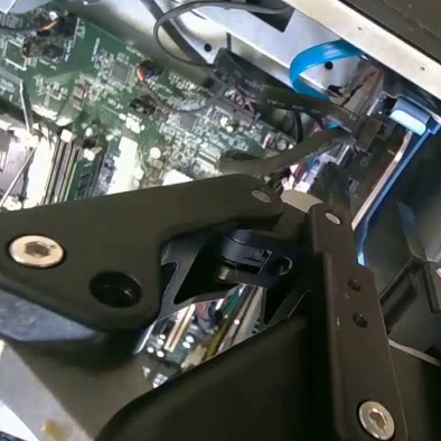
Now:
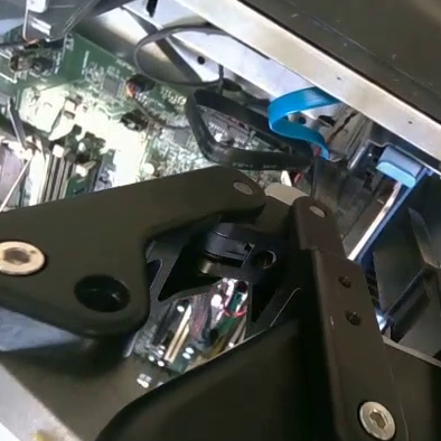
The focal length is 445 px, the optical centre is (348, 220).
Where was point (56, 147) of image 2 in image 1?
[64, 131]
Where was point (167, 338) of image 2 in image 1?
[167, 327]
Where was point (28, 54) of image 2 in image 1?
[39, 41]
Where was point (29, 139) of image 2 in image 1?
[36, 126]
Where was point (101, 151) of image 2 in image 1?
[107, 137]
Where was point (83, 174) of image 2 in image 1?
[90, 158]
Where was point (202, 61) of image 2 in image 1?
[208, 48]
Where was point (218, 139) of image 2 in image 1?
[224, 123]
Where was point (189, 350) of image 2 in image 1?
[189, 339]
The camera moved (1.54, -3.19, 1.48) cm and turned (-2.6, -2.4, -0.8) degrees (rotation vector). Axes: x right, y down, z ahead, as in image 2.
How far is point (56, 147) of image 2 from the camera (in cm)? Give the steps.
Same point in image 1: (64, 131)
Lens distortion: too large to triangulate
Estimated depth ≈ 32.9 cm
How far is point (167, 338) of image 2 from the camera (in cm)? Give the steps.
Same point in image 1: (167, 327)
Lens distortion: small
Corrected for the turn = (167, 327) rotated by (2.6, 2.4, 0.8) degrees = (189, 302)
Disparity in y = 302 − 338 = -36 px
Pixels from centre = 302 − 220 = 82 px
Depth = (focal length × move down − pixels from centre × move ahead) / disparity = (445 × (-3.19) − 82 × 1.48) / (-36) = (-1419.55 − 121.36) / (-36) = -1540.91 / (-36) = 42.8 cm
